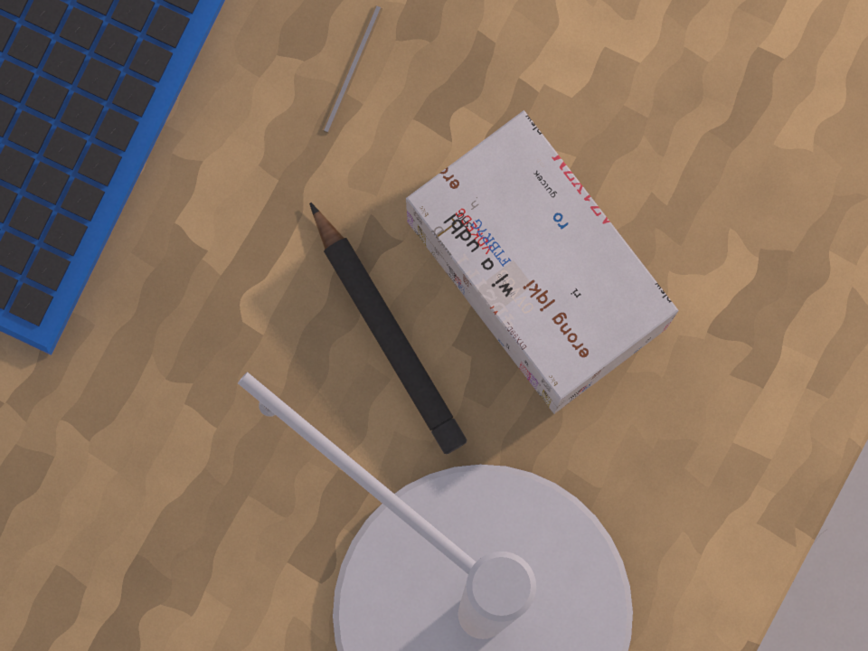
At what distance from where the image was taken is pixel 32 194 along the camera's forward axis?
1443mm

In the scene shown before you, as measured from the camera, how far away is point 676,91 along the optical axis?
1463mm

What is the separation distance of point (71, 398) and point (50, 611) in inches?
4.10

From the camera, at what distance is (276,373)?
1.447m

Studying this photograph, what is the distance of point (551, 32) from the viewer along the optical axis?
1.467 m

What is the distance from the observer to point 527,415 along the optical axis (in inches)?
56.86

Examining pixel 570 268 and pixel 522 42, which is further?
pixel 522 42

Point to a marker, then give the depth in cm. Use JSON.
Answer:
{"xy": [390, 335], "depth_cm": 143.6}

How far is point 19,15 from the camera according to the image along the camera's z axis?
1.451 meters

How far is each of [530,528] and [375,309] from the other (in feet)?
0.426

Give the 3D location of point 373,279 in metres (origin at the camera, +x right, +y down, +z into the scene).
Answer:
(-0.030, -0.022, 1.452)

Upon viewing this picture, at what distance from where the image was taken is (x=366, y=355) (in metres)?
1.448

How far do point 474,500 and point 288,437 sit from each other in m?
0.097

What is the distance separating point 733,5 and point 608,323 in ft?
0.641

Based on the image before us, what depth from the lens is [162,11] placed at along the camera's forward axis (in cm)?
145.1

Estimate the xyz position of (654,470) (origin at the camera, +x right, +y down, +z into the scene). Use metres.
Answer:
(0.107, 0.071, 1.441)
